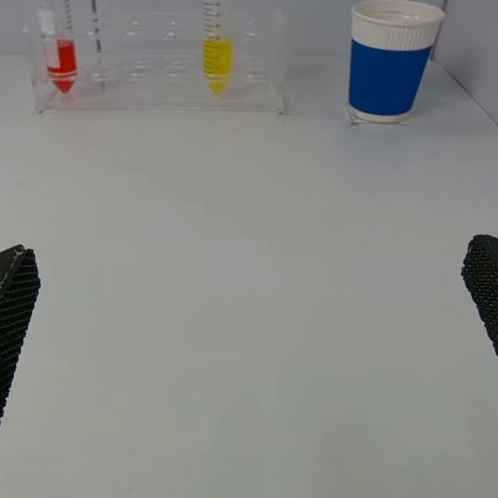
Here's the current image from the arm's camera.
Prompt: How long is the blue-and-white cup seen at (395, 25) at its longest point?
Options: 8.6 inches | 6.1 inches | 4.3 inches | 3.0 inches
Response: 4.3 inches

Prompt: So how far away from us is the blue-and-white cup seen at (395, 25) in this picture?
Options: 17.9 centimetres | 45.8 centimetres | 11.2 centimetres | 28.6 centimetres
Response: 45.8 centimetres

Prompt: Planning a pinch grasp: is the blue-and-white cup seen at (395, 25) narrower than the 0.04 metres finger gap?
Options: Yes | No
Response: No

